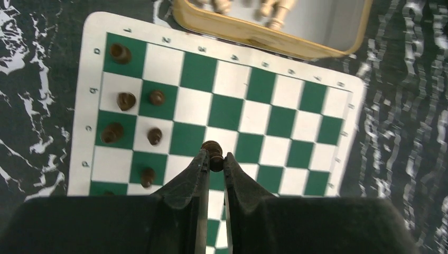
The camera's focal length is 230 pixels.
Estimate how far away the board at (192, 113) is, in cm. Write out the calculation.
Real size ≈ 33.9 cm
Edge pixels: (75, 102), (355, 130)
Size in the image = √((355 − 75)² + (130 − 102)²) = 281 px
Depth = focal length × real size / size in the image = 230 × 33.9 / 281 = 27.7 cm
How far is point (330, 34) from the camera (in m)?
0.27
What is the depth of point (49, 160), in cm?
22.2
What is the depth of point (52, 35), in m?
0.20
